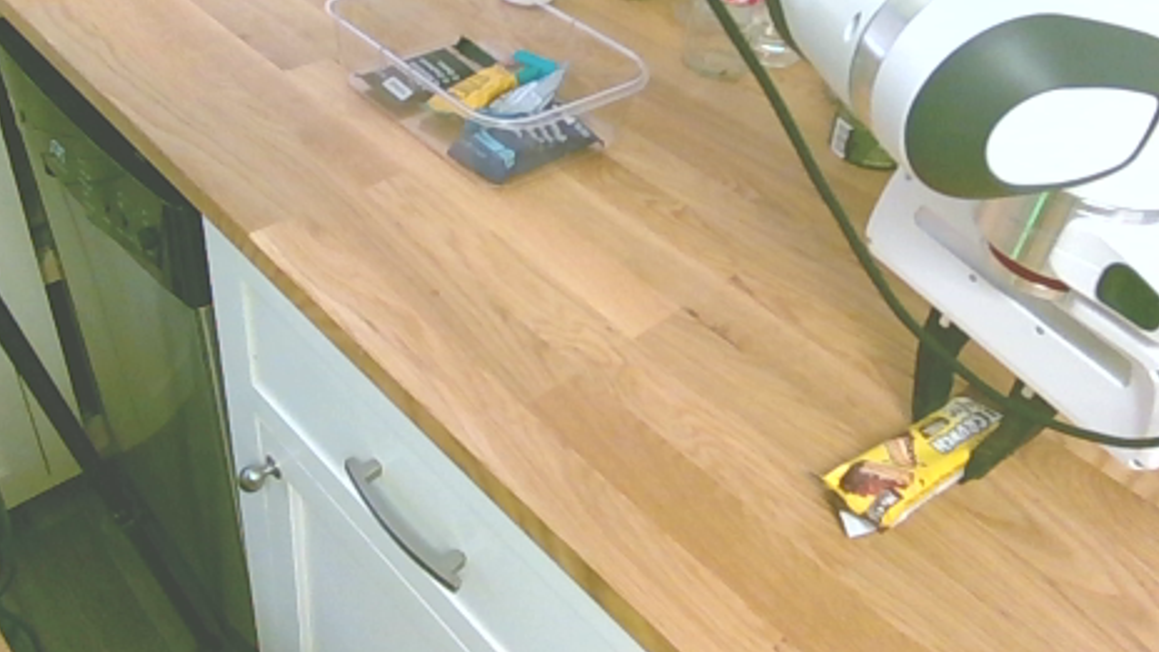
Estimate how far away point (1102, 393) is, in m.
0.472
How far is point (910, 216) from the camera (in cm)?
55.4
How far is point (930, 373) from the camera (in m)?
0.582
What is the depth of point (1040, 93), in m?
0.352
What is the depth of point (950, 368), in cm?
57.3
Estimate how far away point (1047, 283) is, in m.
0.475
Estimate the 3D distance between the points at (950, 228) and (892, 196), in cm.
4.0
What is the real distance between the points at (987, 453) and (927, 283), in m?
0.104
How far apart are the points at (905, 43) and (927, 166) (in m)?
0.049
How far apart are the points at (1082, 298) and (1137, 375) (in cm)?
4.4
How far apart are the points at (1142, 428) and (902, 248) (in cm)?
15.4
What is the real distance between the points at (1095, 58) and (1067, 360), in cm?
19.4
